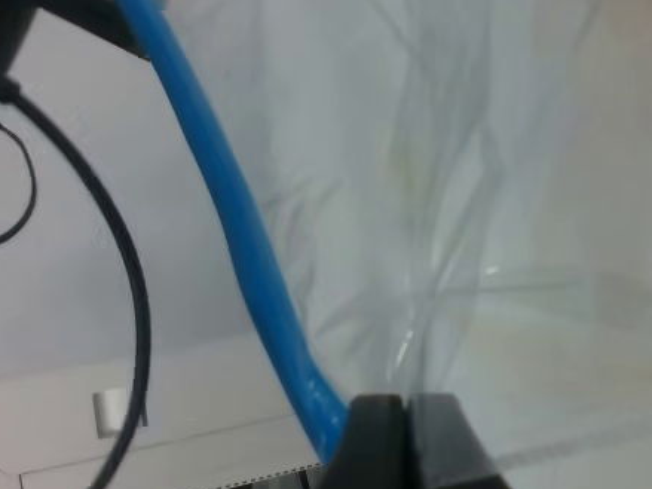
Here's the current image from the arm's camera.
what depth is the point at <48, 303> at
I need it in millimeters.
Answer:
871 millimeters
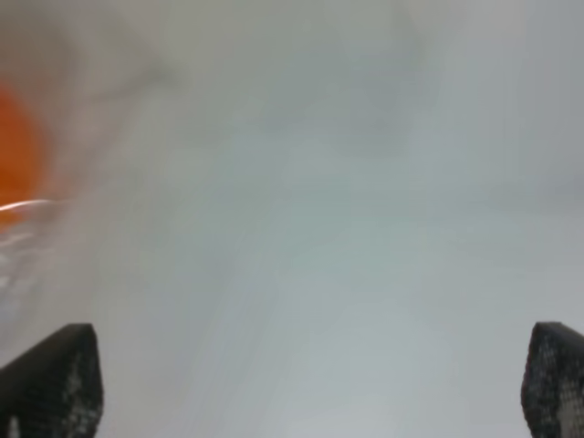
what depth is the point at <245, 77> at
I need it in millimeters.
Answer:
233 millimeters
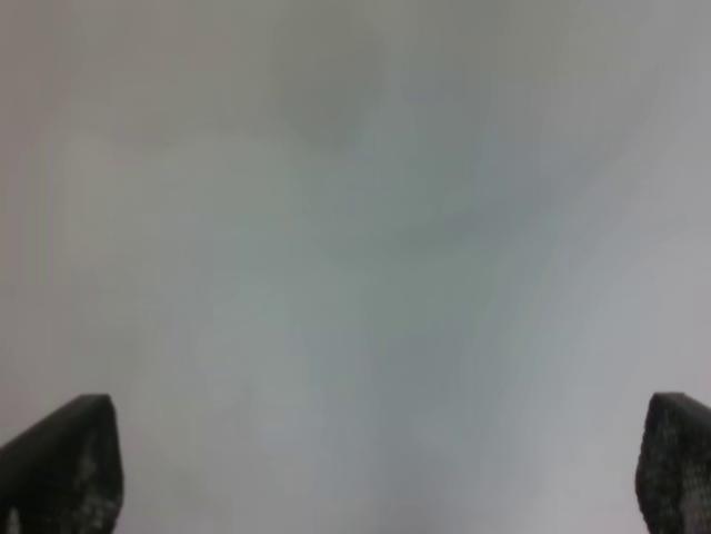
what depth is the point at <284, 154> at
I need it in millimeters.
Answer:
303 millimeters
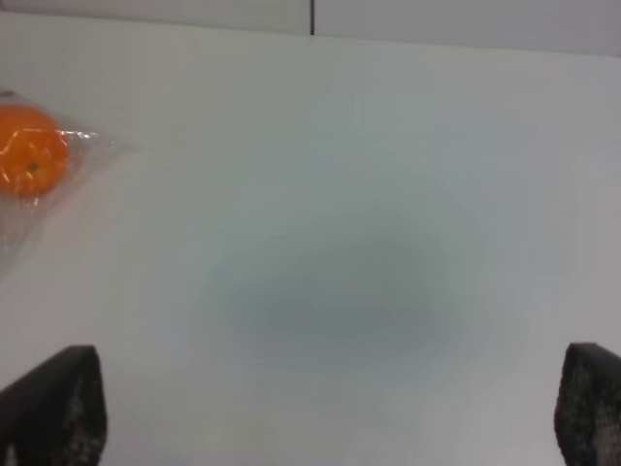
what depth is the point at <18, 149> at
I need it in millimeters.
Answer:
469 millimeters
